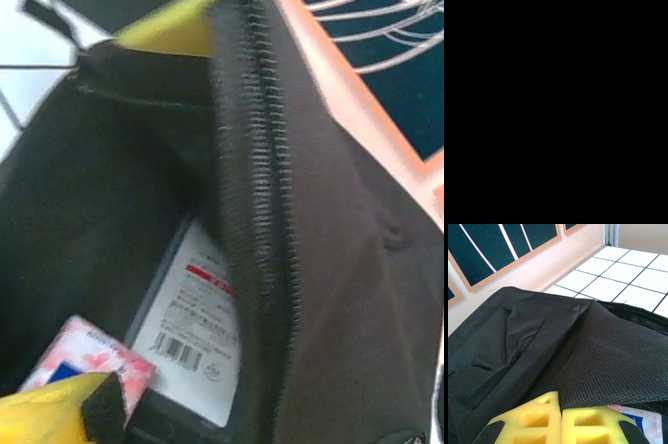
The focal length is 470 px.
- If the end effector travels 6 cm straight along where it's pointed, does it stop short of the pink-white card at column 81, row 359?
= yes
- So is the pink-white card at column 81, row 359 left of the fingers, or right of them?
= left
